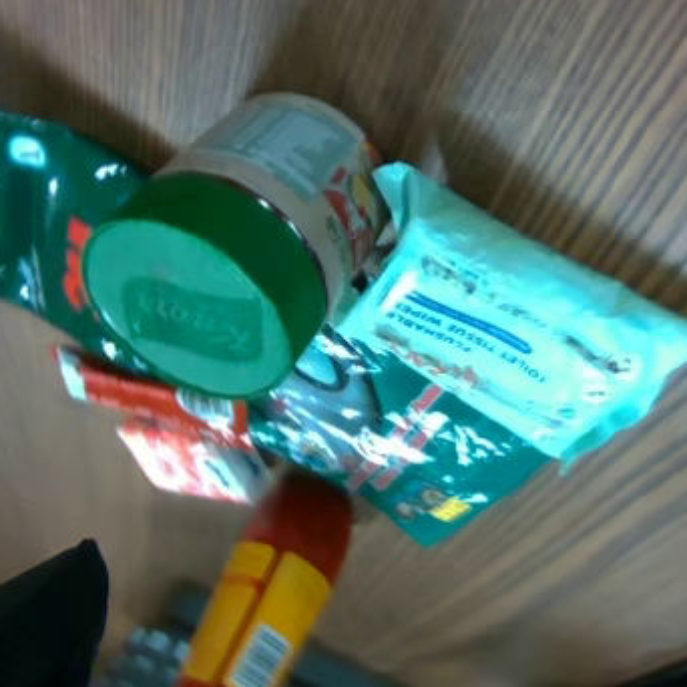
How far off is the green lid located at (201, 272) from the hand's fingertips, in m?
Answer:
0.108 meters.
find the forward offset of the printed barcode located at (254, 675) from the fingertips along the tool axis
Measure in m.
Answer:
0.146 meters.
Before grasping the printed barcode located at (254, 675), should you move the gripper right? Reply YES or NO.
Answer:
NO.
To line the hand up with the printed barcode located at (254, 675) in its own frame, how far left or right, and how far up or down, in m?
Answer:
0.079 meters left, then 0.206 meters down.
